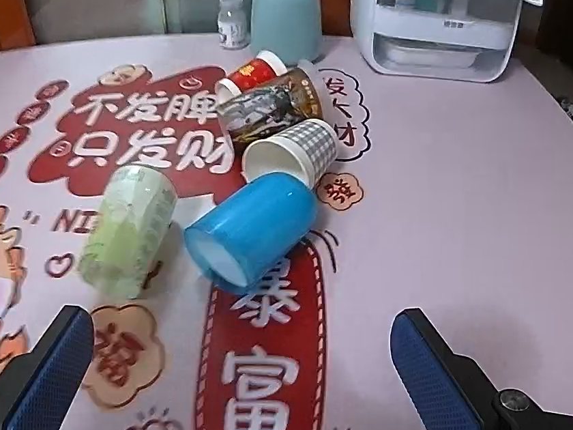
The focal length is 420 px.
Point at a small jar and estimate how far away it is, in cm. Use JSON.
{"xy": [232, 23], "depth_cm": 65.1}
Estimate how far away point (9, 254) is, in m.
0.382
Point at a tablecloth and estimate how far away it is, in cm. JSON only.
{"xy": [496, 213], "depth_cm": 39.2}
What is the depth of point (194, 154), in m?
0.480
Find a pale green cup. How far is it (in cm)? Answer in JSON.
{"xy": [127, 230], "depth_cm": 32.6}
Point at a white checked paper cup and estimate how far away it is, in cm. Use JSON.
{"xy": [292, 149], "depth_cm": 36.8}
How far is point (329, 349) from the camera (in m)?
0.305
